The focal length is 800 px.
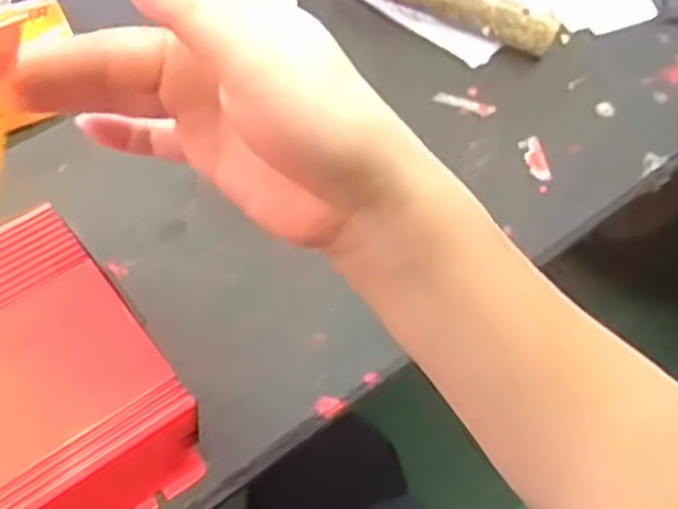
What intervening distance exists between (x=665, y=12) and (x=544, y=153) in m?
0.184

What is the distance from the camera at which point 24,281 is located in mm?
399

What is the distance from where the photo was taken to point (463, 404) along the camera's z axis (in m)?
0.337

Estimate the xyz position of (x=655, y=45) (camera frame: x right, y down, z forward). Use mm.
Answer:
(225, -153, 642)

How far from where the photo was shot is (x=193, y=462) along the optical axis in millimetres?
416

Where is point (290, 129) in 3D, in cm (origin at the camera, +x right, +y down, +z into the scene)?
(-1.6, -3.9, 25.4)

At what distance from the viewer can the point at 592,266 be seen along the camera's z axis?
147.6cm

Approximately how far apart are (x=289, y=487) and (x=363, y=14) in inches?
17.43

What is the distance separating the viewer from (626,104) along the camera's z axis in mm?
608

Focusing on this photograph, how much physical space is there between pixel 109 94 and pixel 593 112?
404 millimetres

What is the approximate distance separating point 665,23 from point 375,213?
0.472 metres

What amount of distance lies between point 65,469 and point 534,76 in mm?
433

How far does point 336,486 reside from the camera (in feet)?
2.582

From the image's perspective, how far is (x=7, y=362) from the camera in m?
0.381

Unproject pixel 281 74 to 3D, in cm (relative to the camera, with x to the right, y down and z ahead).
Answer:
(-1.9, -5.5, 24.6)

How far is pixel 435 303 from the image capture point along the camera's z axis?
29.9 centimetres

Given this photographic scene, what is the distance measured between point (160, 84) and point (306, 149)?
7.1cm

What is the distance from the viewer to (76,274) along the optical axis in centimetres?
40.0
